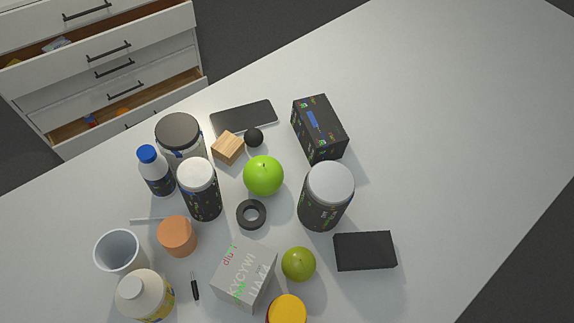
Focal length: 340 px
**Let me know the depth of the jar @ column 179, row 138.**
62.5 centimeters.

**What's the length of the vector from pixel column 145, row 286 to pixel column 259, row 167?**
27.2 centimeters.

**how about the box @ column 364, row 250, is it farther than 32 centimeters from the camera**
Yes.

